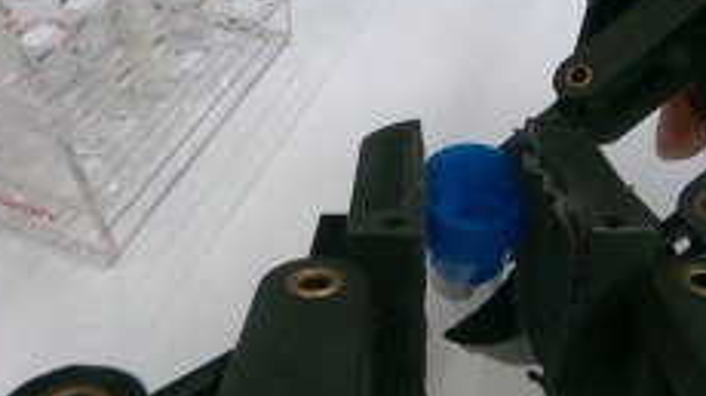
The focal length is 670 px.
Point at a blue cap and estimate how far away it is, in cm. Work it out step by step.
Pixel: (471, 210)
Edges: (472, 145), (472, 293)
Span in the image = 293 - 145 = 148 px
Real span ≈ 2.2 cm
Depth = focal length * real span / span in the image = 670 * 2.2 / 148 = 10.0 cm
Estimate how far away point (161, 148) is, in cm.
29.1
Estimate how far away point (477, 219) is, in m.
0.096
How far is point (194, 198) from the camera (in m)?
0.277
